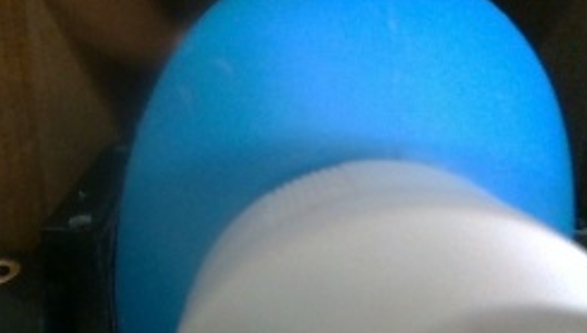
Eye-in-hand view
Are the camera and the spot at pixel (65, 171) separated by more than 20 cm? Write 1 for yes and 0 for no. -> 0
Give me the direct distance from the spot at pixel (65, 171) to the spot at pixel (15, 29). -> 2.5 cm
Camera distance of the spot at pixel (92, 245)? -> 6.9 cm
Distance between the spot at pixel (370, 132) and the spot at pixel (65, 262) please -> 4.4 cm
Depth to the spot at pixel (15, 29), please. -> 6.7 cm
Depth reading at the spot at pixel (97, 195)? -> 7.8 cm
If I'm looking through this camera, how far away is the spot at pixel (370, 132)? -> 6.4 cm
